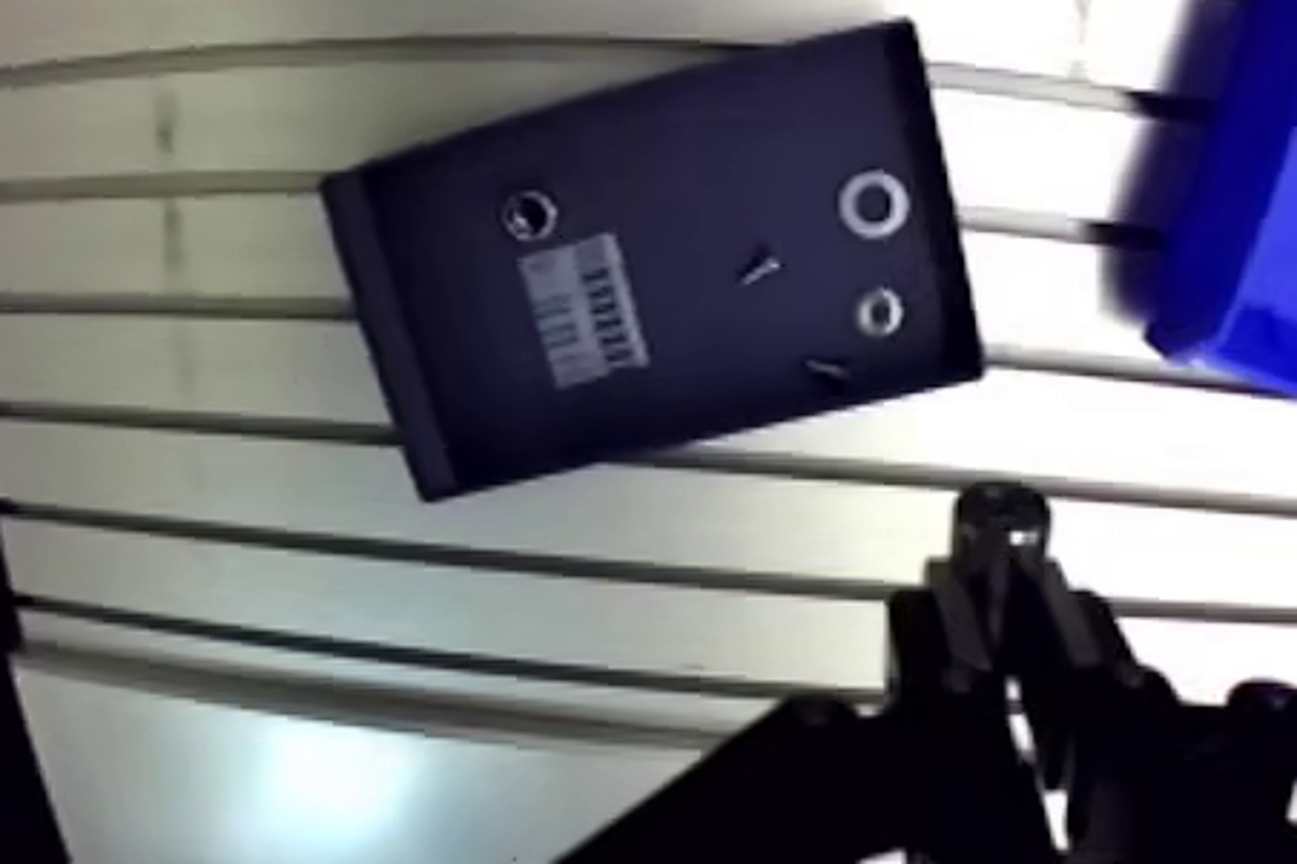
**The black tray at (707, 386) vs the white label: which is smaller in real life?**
white label

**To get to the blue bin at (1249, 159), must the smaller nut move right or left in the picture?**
right

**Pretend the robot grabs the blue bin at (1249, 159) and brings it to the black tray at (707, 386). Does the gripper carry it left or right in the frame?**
left

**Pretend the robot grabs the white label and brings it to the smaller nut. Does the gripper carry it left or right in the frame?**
right

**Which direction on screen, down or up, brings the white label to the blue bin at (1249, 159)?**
up

